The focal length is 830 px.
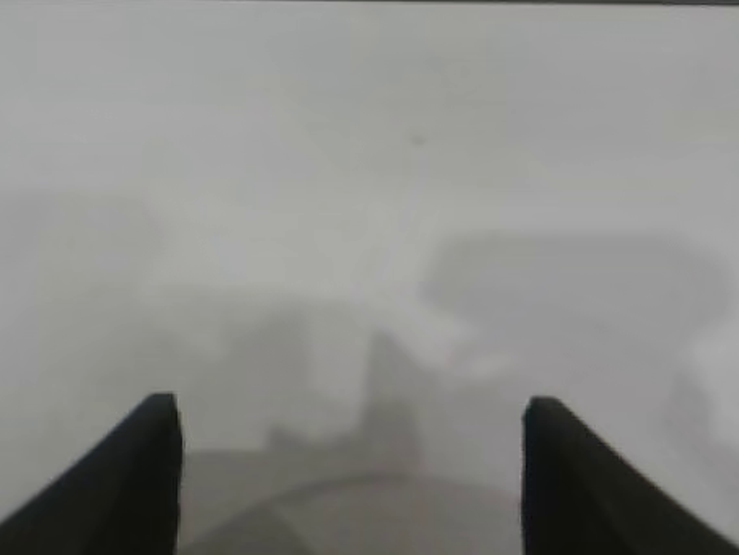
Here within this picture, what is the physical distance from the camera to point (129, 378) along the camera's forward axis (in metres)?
0.343

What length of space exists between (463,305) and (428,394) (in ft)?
0.117

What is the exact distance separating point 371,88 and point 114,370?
157 mm

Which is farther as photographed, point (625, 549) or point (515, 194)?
point (515, 194)

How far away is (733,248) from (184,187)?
0.703ft

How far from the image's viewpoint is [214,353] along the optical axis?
13.22 inches

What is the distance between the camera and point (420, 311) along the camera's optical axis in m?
0.317

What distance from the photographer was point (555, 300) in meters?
0.305

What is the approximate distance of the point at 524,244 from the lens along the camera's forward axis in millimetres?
311

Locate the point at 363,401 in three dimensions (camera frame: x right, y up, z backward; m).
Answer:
(-0.002, -0.047, -0.317)

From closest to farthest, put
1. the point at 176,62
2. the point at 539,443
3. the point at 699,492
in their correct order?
the point at 539,443 < the point at 699,492 < the point at 176,62

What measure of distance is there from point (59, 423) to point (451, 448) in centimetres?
15.8

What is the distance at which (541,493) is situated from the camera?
11.1 centimetres

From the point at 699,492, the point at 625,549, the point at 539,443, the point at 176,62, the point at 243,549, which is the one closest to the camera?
the point at 625,549

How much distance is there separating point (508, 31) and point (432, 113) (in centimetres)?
4.5

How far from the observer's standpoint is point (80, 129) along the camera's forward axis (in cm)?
37.1

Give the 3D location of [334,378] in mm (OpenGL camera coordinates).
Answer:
(-13, -39, -322)

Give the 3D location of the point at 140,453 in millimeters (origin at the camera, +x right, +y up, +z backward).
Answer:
(-27, -21, -101)

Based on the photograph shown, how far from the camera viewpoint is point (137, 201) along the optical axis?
357mm

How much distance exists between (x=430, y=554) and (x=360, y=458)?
0.041m

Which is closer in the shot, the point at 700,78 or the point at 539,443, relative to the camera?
the point at 539,443

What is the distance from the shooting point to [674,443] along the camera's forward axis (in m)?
0.288

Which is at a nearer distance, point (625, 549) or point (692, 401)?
point (625, 549)
